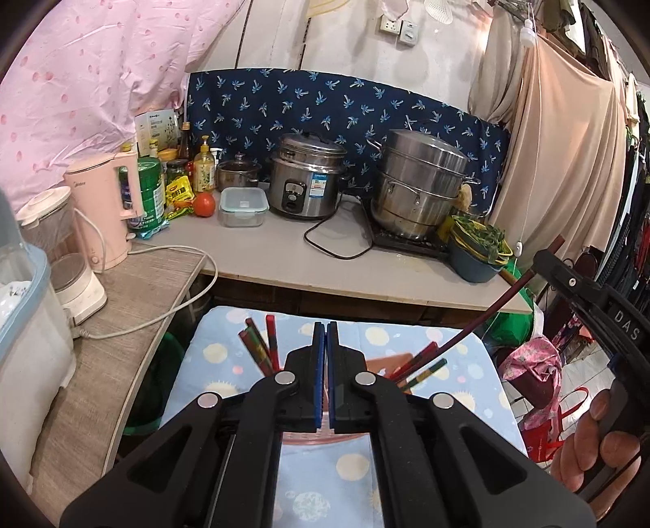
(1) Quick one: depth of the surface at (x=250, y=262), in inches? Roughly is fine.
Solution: 23 in
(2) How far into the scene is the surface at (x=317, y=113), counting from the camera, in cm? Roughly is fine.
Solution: 85 cm
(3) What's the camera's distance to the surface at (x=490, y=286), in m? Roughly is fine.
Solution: 0.73 m
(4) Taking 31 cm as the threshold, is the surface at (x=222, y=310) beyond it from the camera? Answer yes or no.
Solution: yes
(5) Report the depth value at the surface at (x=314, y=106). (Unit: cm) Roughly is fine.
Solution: 83 cm
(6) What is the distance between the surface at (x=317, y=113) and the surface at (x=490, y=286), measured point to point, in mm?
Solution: 905 mm
